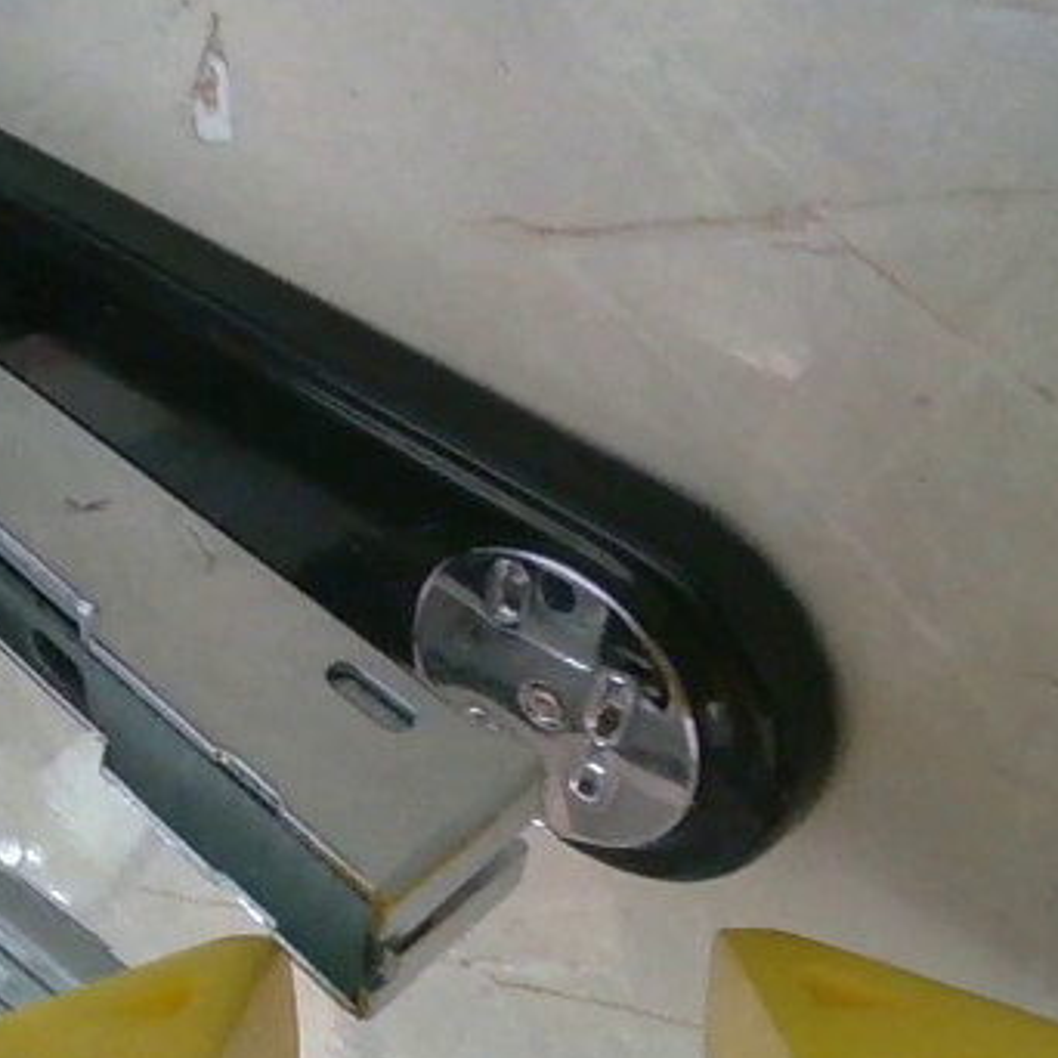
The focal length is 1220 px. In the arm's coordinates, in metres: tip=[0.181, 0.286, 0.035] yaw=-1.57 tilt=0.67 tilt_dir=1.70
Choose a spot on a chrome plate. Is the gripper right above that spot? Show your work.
Chrome plate: pixel (518, 638)
Spot straight below the gripper: (630, 854)
Error right in the image ≈ -0.011 m
Error up in the image ≈ 0.018 m
Image right, in the arm's axes = (cos(yaw), sin(yaw)) = (cos(-1.57), sin(-1.57)) = (0.001, -1.000)
Image up, in the arm's axes = (-sin(yaw), cos(yaw)) = (1.000, 0.001)
Move = error right × image right + error up × image up = -0.011 × (0.001, -1.000) + 0.018 × (1.000, 0.001) = (0.018, 0.011) m
Target = tip + move = (0.181, 0.286) + (0.018, 0.011) = (0.199, 0.297) m
Length of the move = √(0.018² + 0.011²) = 0.021 m
Lined up (within 0.02 m)? 0.021 ≥ 0.02, so no
